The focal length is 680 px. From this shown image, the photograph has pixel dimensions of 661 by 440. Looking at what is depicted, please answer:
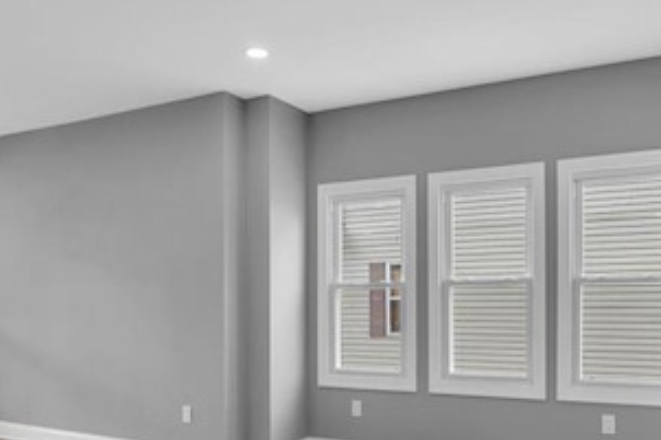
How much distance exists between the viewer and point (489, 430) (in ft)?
14.8

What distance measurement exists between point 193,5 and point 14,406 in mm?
4238

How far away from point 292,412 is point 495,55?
9.55ft

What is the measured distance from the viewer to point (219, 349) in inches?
193

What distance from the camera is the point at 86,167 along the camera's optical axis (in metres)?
5.91

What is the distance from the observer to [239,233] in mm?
5147

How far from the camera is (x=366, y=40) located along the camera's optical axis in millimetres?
4128

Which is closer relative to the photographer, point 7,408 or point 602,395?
point 602,395

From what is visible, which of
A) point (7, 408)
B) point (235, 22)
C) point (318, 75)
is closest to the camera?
point (235, 22)

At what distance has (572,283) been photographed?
14.3 ft

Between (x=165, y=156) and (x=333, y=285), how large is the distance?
5.28ft

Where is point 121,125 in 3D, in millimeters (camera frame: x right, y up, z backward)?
(-1639, 710, -5726)

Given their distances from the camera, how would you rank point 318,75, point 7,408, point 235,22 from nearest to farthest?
point 235,22 → point 318,75 → point 7,408

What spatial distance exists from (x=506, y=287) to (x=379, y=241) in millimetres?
1051

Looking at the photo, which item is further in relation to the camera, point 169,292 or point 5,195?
point 5,195

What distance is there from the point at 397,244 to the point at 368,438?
1481 millimetres

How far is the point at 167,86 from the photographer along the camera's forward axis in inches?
199

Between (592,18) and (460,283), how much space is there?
1886 millimetres

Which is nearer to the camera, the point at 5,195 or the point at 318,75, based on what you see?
the point at 318,75

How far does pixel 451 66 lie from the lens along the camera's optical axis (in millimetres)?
4508

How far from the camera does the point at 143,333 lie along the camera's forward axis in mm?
5358

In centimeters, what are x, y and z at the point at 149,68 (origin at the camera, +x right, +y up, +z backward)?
(-115, 94, -469)

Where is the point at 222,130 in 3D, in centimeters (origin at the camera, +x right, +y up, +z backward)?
(-76, 61, -512)
